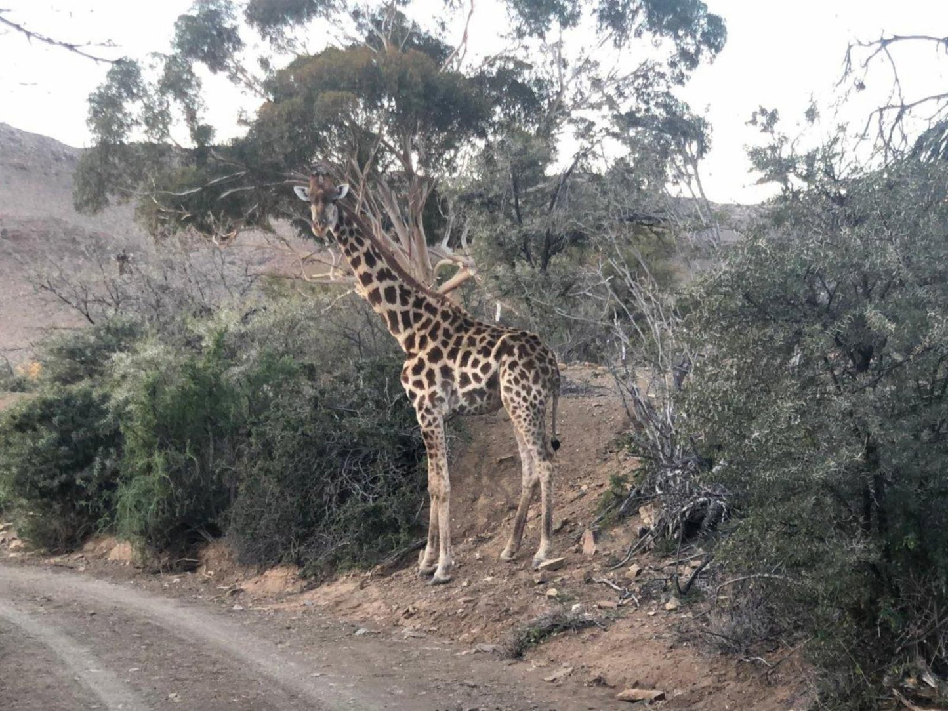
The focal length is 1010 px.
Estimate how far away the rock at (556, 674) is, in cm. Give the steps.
Edges: (545, 681), (573, 667)
Physical span ≈ 21.7 cm
Span in pixels = √((573 - 545)² + (681 - 667)²) = 31 px
Depth = focal length · physical span / span in pixels = 1010 · 21.7 / 31 = 707.0 cm
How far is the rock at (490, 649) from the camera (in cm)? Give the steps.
Edges: (473, 647), (502, 649)
Physical span ≈ 22.1 cm
Span in pixels = √((502 - 473)² + (649 - 647)²) = 29 px
Depth = focal length · physical span / span in pixels = 1010 · 22.1 / 29 = 769.7 cm
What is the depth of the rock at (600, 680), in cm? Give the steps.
Edges: (586, 682), (614, 684)
Physical span ≈ 18.8 cm
Span in pixels = √((614 - 586)² + (684 - 682)²) = 28 px
Depth = focal length · physical span / span in pixels = 1010 · 18.8 / 28 = 678.1 cm
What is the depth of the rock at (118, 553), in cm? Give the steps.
Edges: (106, 556), (133, 556)
Physical span ≈ 33.5 cm
Span in pixels = 133 - 106 = 27 px
Depth = focal length · physical span / span in pixels = 1010 · 33.5 / 27 = 1253.1 cm
